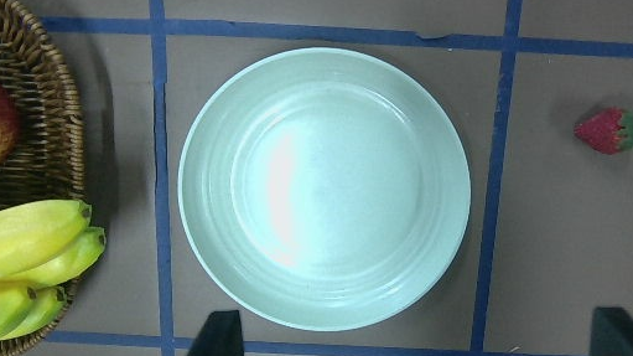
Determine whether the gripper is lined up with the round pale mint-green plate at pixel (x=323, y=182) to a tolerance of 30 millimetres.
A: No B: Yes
A
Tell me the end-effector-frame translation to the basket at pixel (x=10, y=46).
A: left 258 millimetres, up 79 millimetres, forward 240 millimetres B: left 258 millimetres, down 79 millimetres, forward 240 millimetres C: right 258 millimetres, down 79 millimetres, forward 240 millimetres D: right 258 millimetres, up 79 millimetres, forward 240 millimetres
A
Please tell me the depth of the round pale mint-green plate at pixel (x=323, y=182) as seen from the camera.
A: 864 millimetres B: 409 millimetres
B
